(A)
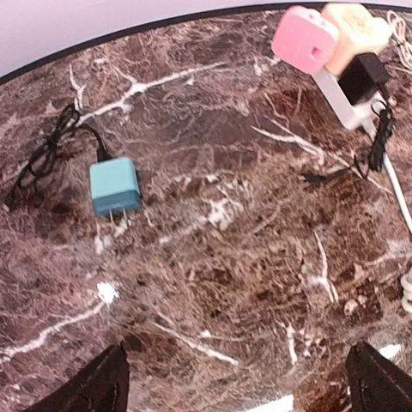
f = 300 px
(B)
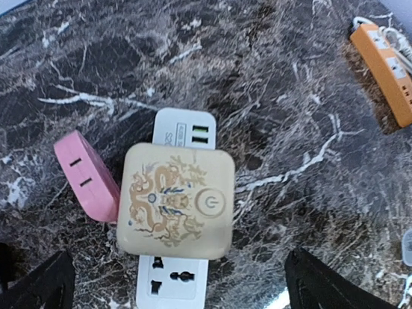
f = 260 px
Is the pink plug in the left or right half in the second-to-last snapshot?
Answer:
right
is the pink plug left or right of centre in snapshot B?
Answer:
left
